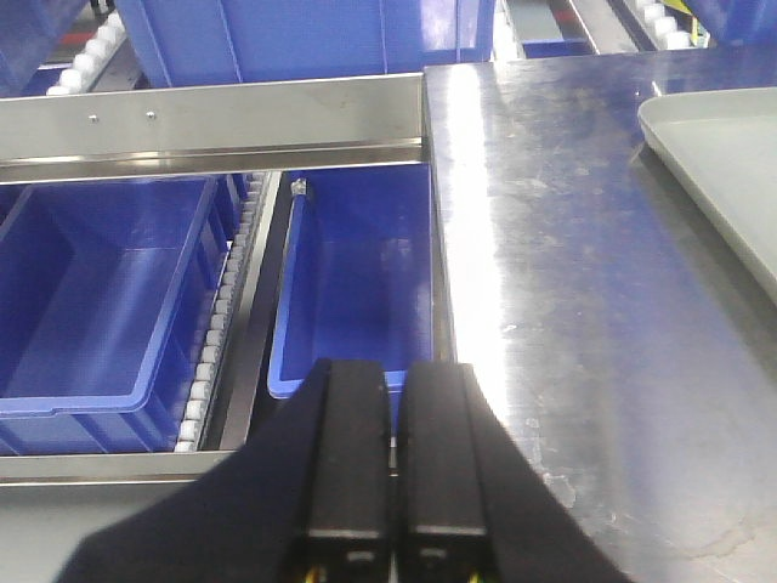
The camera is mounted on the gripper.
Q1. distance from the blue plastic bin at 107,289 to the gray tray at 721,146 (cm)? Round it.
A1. roughly 100 cm

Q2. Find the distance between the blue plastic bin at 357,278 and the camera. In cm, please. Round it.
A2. roughly 109 cm

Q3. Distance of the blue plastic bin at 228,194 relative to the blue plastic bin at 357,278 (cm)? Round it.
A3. roughly 29 cm

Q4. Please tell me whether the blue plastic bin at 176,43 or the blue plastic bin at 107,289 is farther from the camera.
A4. the blue plastic bin at 107,289

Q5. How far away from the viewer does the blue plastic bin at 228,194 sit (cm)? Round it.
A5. roughly 113 cm

